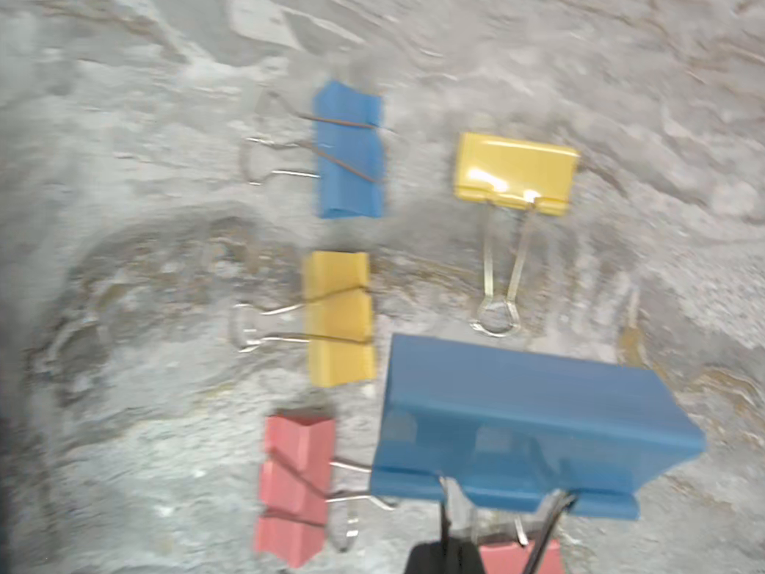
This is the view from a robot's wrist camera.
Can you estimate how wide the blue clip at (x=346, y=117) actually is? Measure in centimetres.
2.8
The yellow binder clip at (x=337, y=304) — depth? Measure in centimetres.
20.2
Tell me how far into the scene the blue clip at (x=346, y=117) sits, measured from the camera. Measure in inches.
8.2
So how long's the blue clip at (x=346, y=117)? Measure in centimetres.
5.2
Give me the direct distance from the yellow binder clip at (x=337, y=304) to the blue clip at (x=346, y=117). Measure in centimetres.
7.4
